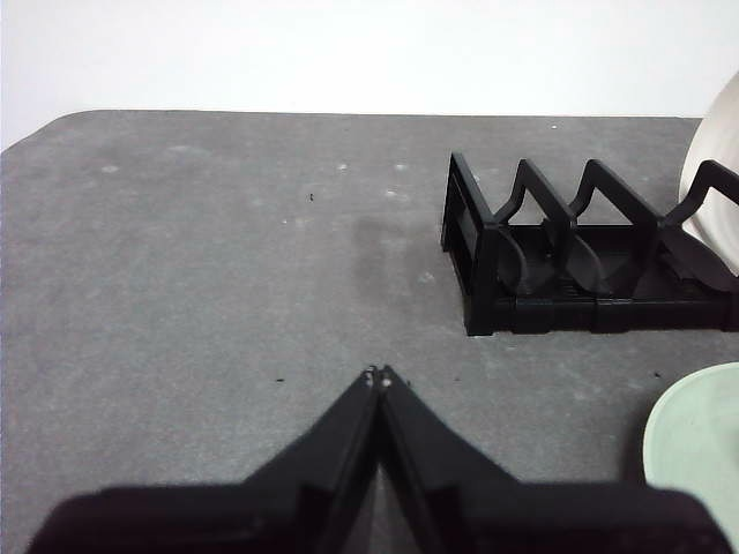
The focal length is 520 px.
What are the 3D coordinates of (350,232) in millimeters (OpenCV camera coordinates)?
(-23, -38, 439)

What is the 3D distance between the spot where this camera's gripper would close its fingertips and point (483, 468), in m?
0.053

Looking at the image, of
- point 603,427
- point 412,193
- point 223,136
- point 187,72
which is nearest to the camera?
point 603,427

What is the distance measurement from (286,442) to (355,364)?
0.213 ft

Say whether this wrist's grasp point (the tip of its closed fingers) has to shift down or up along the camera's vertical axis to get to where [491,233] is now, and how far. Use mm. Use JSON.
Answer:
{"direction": "up", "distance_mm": 52}

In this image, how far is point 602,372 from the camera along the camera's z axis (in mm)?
308

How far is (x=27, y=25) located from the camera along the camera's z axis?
64.7cm

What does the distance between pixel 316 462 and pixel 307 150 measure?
0.547 m

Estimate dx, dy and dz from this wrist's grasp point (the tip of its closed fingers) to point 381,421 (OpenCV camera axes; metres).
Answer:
(0.001, 0.004, -0.021)

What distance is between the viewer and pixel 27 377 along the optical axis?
0.954 ft

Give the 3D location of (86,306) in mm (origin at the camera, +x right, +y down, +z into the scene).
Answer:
(-191, 19, 345)

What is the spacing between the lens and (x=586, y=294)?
1.126 feet

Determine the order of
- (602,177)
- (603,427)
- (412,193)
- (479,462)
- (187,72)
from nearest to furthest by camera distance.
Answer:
(479,462) < (603,427) < (602,177) < (412,193) < (187,72)

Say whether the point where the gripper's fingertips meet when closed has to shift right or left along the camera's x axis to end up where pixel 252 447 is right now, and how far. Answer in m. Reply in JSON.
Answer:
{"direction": "left", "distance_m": 0.061}

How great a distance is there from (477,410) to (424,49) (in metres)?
0.547

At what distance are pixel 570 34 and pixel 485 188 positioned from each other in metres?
0.309

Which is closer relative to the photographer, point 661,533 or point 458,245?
point 661,533

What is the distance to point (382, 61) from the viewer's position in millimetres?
690

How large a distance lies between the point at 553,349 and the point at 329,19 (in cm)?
52.7

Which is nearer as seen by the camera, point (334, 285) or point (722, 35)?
point (334, 285)

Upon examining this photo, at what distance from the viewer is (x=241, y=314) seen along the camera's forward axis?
343 mm

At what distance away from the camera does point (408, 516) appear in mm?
87

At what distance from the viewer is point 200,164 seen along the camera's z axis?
55.4 centimetres

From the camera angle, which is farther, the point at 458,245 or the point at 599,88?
the point at 599,88

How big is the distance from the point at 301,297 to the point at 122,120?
46.6 cm

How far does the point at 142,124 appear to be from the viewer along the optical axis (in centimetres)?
66.1

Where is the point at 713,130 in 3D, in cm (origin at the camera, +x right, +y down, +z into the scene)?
(26.4, -11.6, 41.6)
